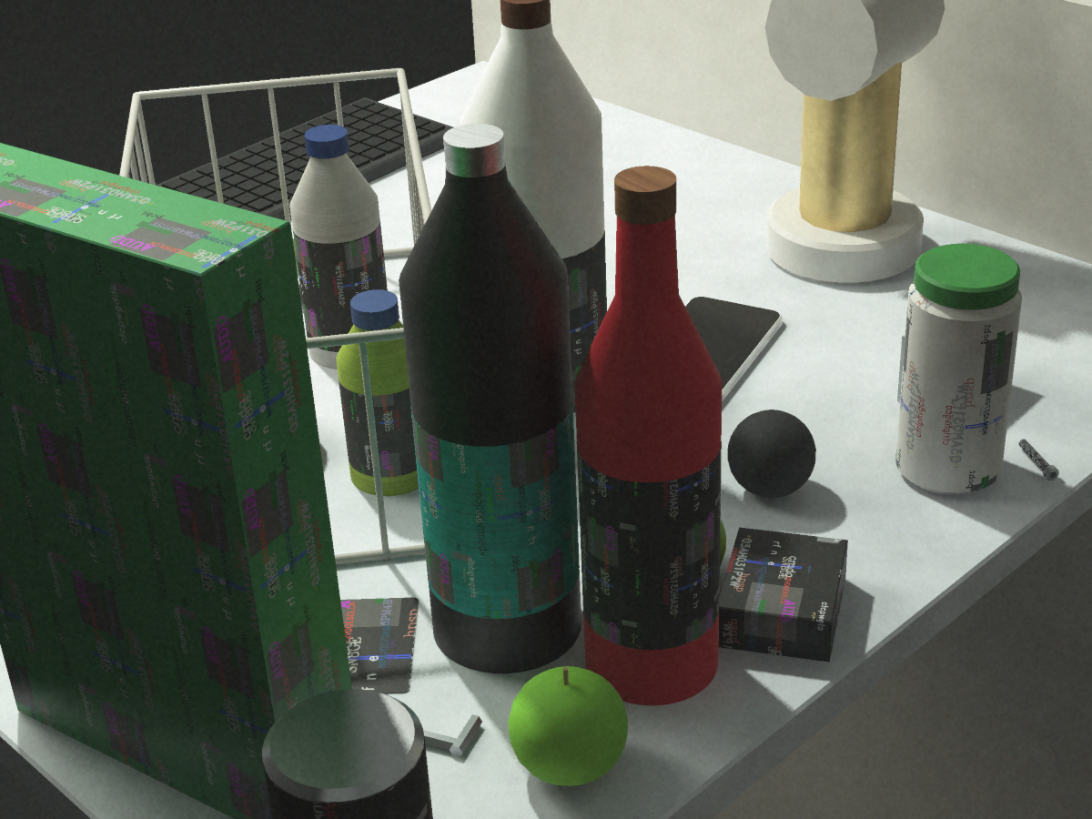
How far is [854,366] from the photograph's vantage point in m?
1.27

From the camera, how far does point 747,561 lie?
1.03m

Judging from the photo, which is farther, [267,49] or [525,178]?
[267,49]

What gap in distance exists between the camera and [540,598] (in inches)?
38.35

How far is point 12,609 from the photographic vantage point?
933 millimetres

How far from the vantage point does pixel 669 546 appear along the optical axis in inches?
35.86

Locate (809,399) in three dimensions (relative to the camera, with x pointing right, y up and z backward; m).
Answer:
(0.185, 0.007, -1.230)

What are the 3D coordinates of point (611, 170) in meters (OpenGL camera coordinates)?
(0.059, 0.215, -1.573)

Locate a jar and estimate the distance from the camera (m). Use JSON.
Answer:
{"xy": [958, 368], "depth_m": 1.069}

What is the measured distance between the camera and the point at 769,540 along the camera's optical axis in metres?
1.04

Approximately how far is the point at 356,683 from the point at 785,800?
1.08 m

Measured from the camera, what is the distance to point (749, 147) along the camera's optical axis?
1598 mm

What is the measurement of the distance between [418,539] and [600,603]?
0.20m

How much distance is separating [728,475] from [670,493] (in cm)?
26.8

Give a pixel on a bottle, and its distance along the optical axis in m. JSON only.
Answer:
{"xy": [492, 418], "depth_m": 0.904}

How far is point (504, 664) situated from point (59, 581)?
25.3 cm

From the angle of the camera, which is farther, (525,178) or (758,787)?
(758,787)

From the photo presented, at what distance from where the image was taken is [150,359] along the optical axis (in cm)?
75.9

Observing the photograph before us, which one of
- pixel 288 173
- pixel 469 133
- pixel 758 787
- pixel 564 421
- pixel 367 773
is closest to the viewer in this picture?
pixel 367 773
